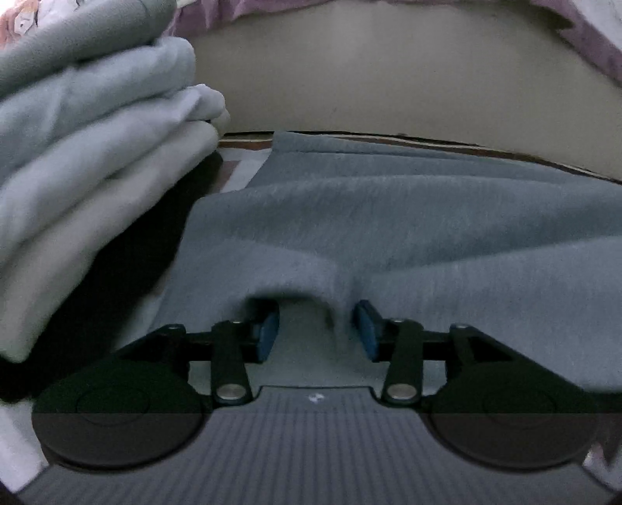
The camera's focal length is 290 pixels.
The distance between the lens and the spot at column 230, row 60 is 31.7 centimetres.
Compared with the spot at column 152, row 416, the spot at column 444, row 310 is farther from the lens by 10.2 centimetres.
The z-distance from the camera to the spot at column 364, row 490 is 3.5 centimetres.
